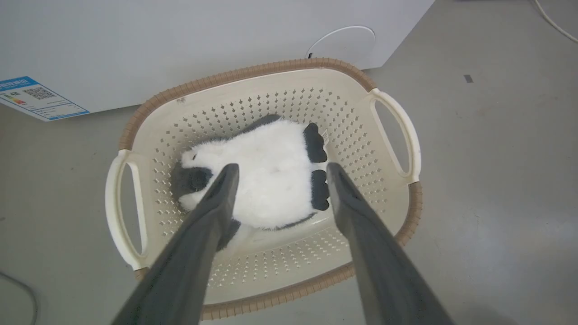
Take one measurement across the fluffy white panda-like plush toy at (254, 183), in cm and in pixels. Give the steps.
True span ≈ 13.8 cm
Edges: (235, 134), (274, 231)
Span in pixels = √((274 − 235)² + (231 − 134)²) = 105 px
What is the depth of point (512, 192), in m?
0.410
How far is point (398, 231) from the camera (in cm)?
22.8
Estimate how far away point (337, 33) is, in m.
0.306
